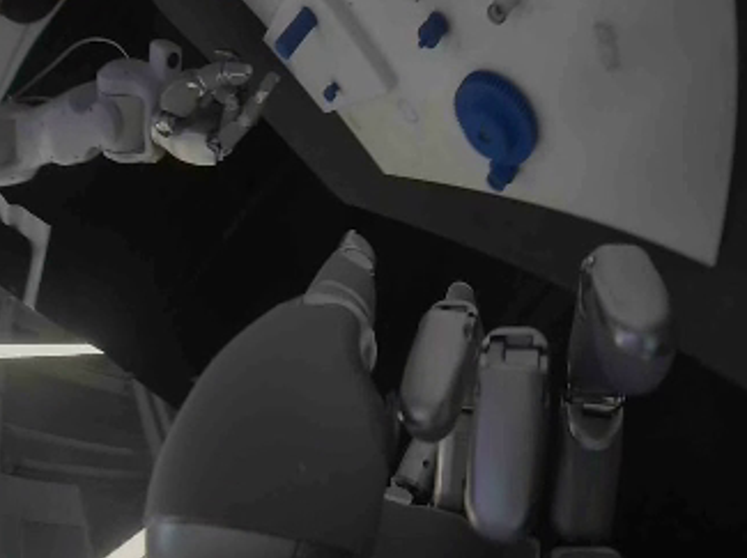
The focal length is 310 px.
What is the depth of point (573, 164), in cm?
17.3
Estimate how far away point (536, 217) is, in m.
0.26
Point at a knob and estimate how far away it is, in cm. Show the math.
Pixel: (493, 122)
Edges: (469, 73), (523, 162)
Apparent span = √((523 − 469)² + (162 − 73)²) = 104 px
Actual span ≈ 6.0 cm
Distance from the camera = focal length × actual span ÷ apparent span = 310 × 6.0 ÷ 104 = 17.9 cm
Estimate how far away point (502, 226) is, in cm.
32.5
